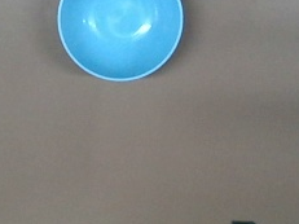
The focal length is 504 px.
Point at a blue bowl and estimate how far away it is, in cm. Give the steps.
Pixel: (120, 18)
Endpoints: (57, 19), (184, 19)
Size in pixels = 184 − 57 = 127 px
True size ≈ 13.8 cm
Depth = focal length × true size / size in pixels = 504 × 13.8 / 127 = 54.8 cm
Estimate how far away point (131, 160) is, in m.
0.626
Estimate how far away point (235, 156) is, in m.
0.616
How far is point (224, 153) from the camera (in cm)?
61.7
